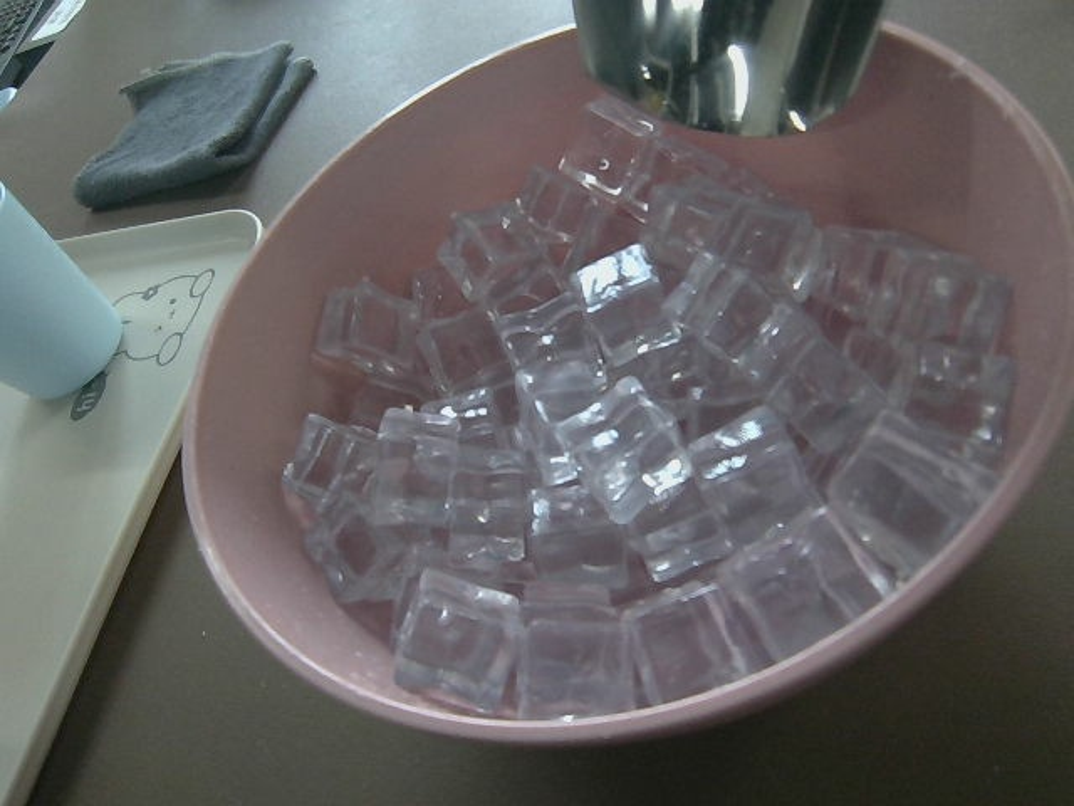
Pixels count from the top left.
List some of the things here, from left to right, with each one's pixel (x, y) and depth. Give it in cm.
- light blue cup: [57, 329], 35.1 cm
- white tray: [83, 474], 34.0 cm
- gray cloth: [193, 121], 47.4 cm
- clear ice cube: [364, 326], 23.2 cm
- clear ice cube: [413, 472], 20.0 cm
- clear ice cube: [458, 640], 16.9 cm
- clear ice cube: [489, 514], 20.0 cm
- clear ice cube: [571, 539], 19.4 cm
- clear ice cube: [574, 667], 16.1 cm
- clear ice cube: [603, 157], 25.6 cm
- clear ice cube: [621, 294], 21.3 cm
- clear ice cube: [630, 452], 18.8 cm
- clear ice cube: [682, 533], 18.1 cm
- clear ice cube: [685, 640], 15.4 cm
- clear ice cube: [754, 479], 17.7 cm
- clear ice cube: [802, 583], 14.6 cm
- clear ice cube: [905, 497], 14.2 cm
- pink bowl: [930, 145], 18.7 cm

